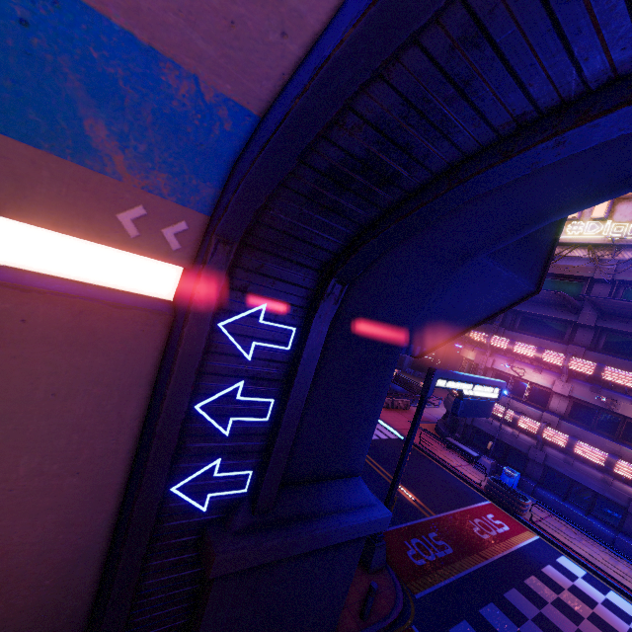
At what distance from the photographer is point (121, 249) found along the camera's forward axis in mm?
4273

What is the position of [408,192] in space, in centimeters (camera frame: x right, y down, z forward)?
(126, -170, 433)

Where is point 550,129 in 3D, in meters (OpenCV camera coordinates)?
(2.29, -1.82, 3.08)

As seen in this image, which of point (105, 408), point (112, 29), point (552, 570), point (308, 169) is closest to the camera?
point (112, 29)

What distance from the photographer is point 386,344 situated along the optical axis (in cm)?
729

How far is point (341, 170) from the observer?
13.0ft

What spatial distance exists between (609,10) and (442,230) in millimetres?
3429

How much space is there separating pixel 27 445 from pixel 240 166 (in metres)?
4.86

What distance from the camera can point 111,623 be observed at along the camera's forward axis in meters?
4.94

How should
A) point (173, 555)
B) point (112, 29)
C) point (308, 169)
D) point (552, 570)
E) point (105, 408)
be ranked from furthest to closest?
point (552, 570) → point (173, 555) → point (105, 408) → point (308, 169) → point (112, 29)

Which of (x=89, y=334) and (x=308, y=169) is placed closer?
(x=308, y=169)

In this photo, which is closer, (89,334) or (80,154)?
(80,154)

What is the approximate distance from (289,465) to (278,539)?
126cm

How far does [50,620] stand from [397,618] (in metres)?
9.15

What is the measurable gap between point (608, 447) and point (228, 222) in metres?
24.5

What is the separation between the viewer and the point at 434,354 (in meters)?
56.9

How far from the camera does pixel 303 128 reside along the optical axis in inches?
123

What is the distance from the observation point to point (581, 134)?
299cm

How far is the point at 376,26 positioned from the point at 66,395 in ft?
18.6

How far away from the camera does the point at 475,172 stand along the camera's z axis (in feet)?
12.0

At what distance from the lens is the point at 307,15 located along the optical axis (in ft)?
8.49

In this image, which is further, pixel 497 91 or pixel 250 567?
pixel 250 567

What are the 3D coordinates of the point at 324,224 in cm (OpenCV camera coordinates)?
(13, -140, 484)
